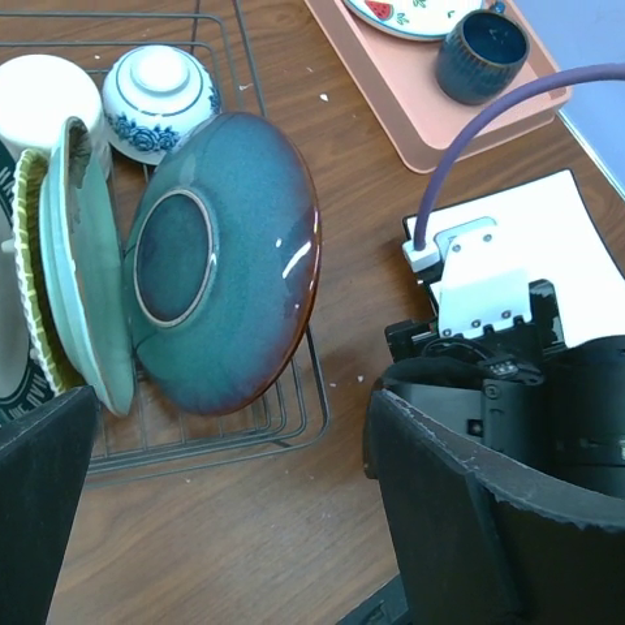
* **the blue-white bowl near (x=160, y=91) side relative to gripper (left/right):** left
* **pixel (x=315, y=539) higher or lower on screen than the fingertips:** lower
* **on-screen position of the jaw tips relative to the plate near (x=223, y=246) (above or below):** below
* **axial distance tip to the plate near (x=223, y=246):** 0.16 metres
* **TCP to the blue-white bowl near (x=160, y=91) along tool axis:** 0.35 metres
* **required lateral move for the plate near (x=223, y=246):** left
